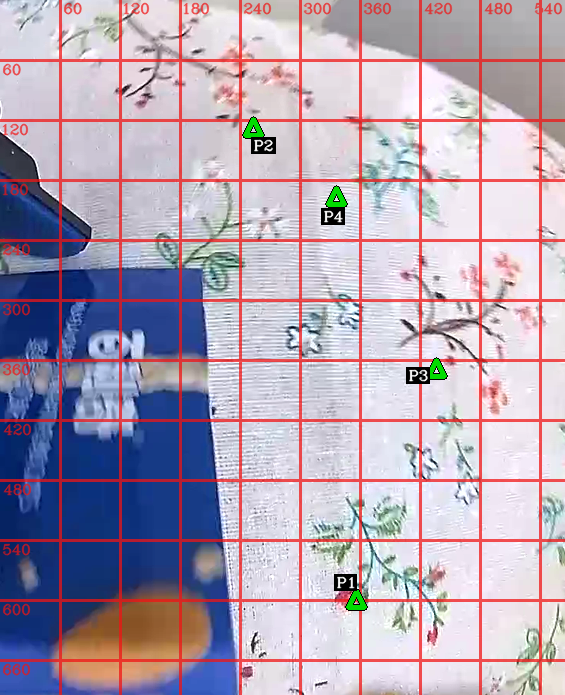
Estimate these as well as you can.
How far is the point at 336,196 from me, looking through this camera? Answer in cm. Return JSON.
{"answer_cm": 13.3}
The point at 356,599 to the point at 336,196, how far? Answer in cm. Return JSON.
{"answer_cm": 11.1}
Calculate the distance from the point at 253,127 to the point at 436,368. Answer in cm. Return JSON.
{"answer_cm": 8.6}
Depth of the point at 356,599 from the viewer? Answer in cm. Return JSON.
{"answer_cm": 11.3}
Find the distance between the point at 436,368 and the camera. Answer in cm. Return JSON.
{"answer_cm": 13.2}
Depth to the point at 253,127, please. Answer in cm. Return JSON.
{"answer_cm": 13.1}
